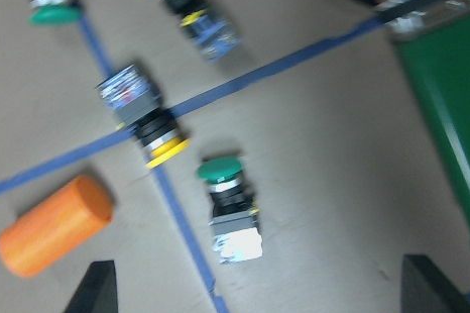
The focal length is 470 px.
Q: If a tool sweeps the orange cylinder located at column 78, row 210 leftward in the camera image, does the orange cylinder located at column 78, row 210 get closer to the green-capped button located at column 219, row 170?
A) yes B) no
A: B
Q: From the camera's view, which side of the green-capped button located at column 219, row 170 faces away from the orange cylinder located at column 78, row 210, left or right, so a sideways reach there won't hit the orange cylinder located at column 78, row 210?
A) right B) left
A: A
